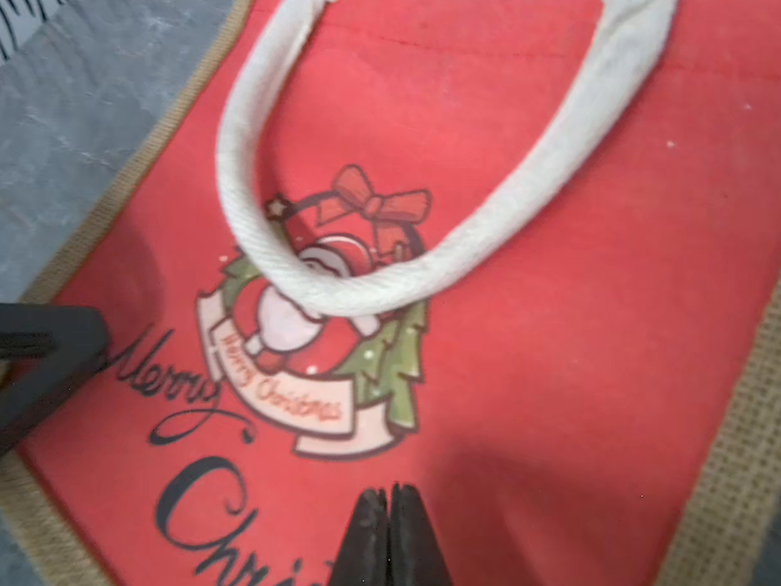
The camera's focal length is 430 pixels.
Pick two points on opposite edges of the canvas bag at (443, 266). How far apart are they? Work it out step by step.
Actual size ≈ 23.8 cm
Edges: (163, 151), (732, 385)
Size in the image = √((732 - 163)² + (385 - 151)²) = 615 px
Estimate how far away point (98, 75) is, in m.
0.275
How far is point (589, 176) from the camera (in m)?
0.132
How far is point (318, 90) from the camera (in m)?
0.180
